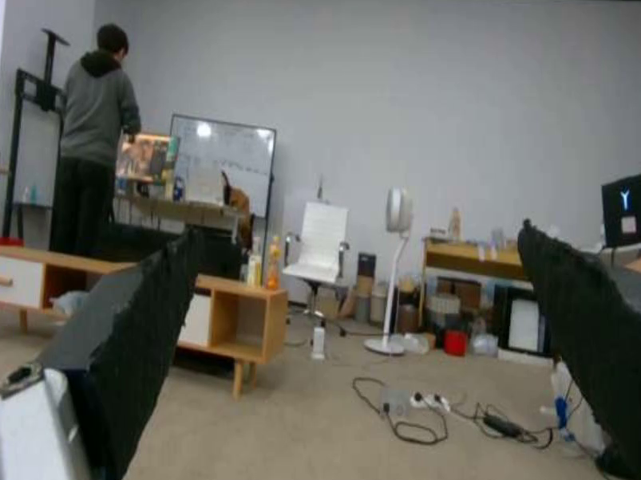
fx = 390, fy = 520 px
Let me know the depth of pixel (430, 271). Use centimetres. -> about 399.7 centimetres
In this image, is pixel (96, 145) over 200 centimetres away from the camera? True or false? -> true
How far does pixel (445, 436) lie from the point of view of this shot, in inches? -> about 68.0 inches
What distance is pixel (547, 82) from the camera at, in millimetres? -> about 4313 millimetres
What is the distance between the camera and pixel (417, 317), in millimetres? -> about 3626 millimetres
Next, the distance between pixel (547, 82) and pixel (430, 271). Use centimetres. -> about 216.8 centimetres
